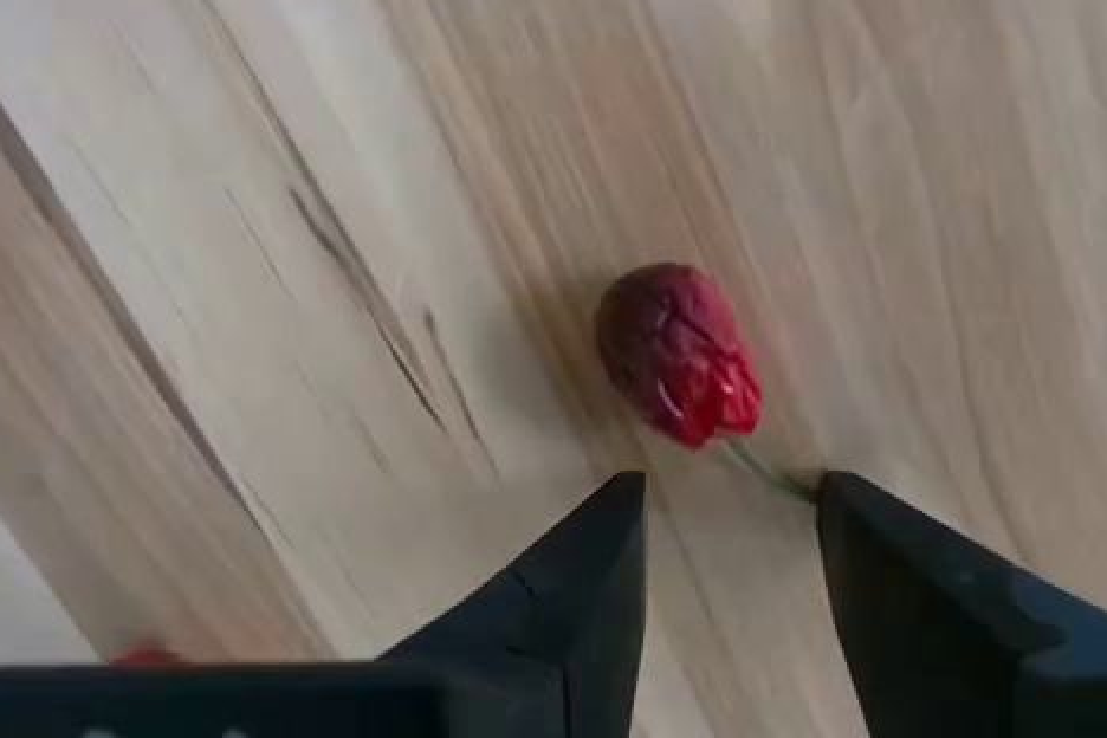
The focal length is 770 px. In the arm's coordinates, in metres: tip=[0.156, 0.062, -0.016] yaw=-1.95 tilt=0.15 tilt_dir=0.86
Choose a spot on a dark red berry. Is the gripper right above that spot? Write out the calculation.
Dark red berry: at (677, 355)
Spot straight below the gripper: (743, 503)
Offset right in the picture ≈ -0.009 m
Offset up in the picture ≈ 0.025 m
Picture right, in the arm's axes = (cos(yaw), sin(yaw)) = (cos(-1.95), sin(-1.95)) = (-0.370, -0.929)
Picture up, in the arm's axes = (-sin(yaw), cos(yaw)) = (0.929, -0.370)
Move = offset right × picture right + offset up × picture up = -0.009 × (-0.370, -0.929) + 0.025 × (0.929, -0.370) = (0.027, -0.001) m
Goal = tip + move = (0.156, 0.062) + (0.027, -0.001) = (0.183, 0.061) m
Distance to move = √(0.027² + (-0.001)²) = 0.027 m
Lined up (within 0.02 m)? 0.027 ≥ 0.02, so no
